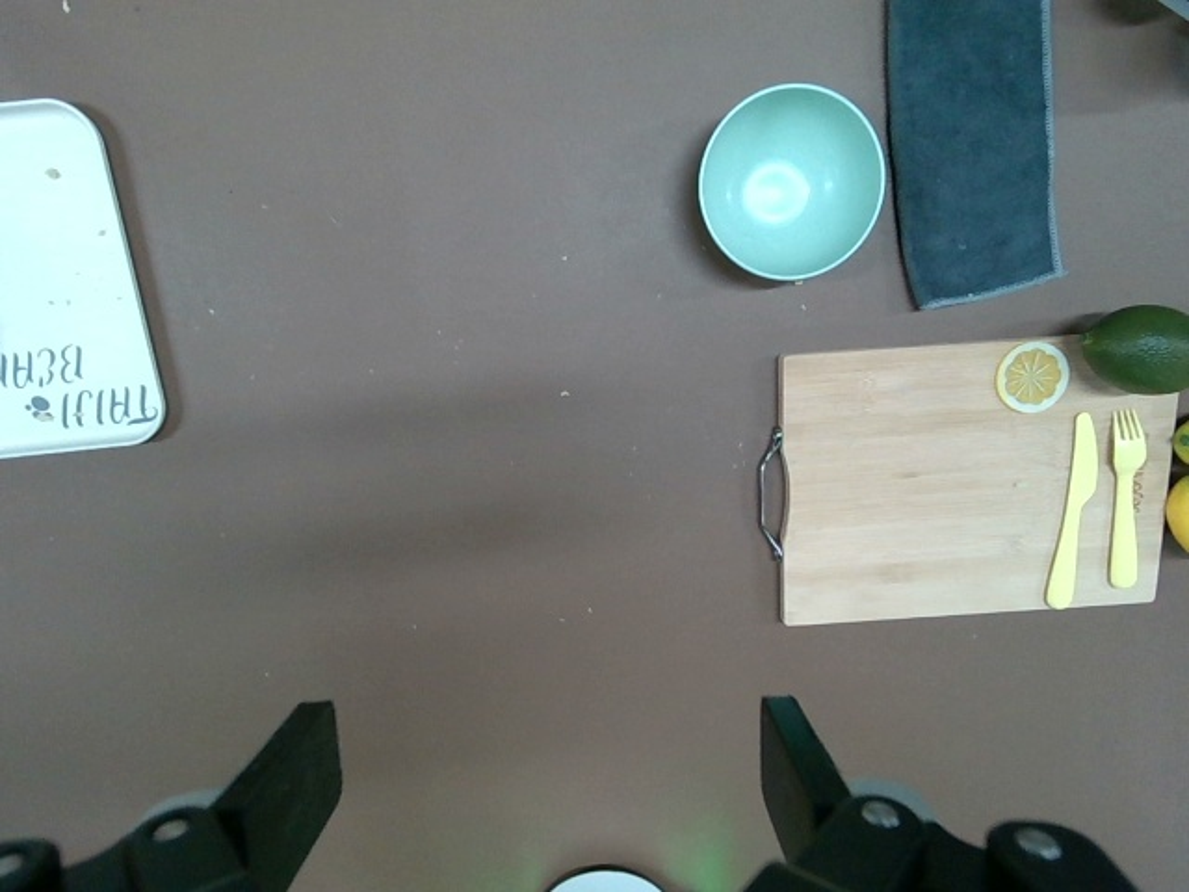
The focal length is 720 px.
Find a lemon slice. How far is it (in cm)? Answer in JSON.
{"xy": [1033, 372], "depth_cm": 58.1}
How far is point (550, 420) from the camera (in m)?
0.599
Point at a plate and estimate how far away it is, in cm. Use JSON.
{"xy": [80, 385], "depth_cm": 58.6}
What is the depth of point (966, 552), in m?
0.618
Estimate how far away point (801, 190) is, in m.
0.551
